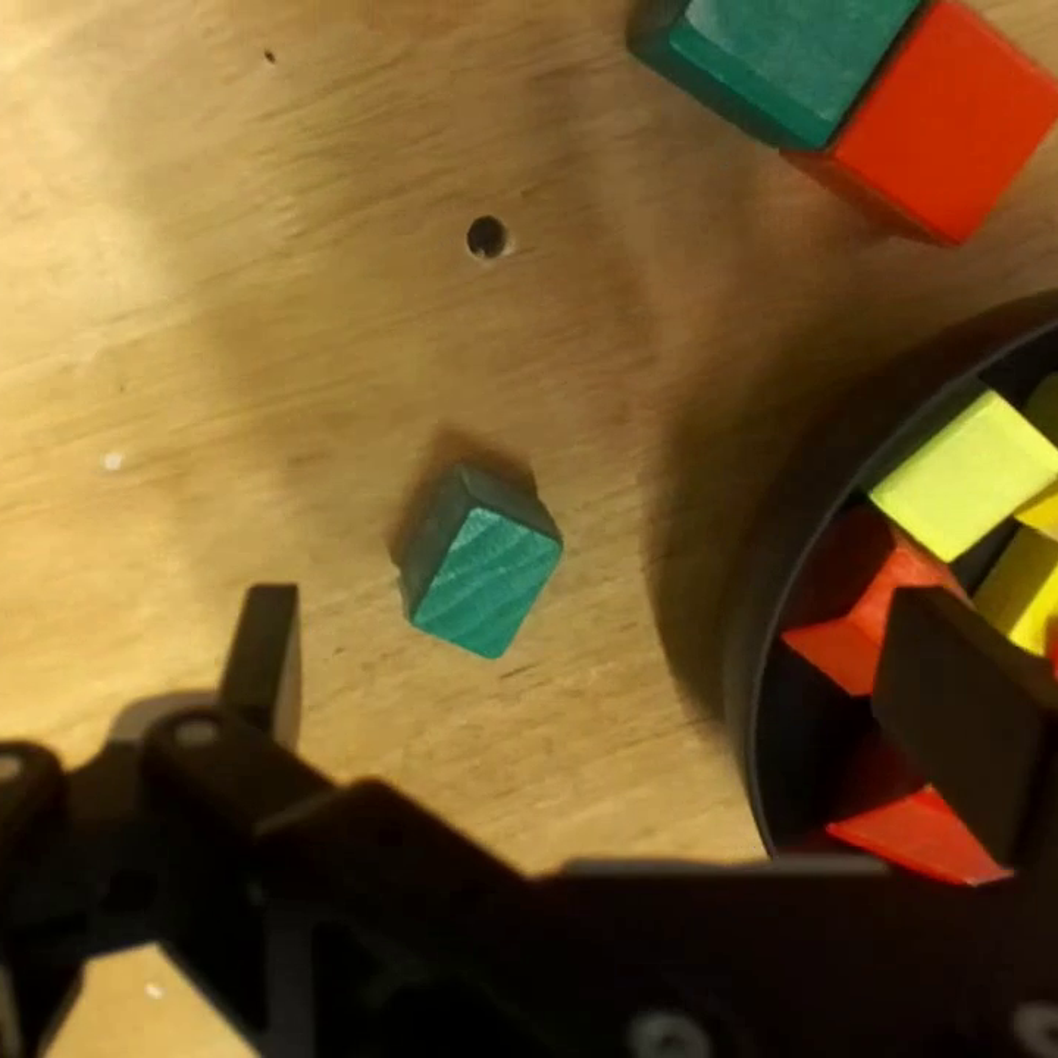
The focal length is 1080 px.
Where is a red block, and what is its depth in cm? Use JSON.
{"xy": [869, 560], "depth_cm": 24.5}
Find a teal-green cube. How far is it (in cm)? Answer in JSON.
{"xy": [484, 545], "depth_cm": 23.6}
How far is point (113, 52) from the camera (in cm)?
22.7
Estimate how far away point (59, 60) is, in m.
0.227
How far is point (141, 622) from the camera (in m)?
0.273
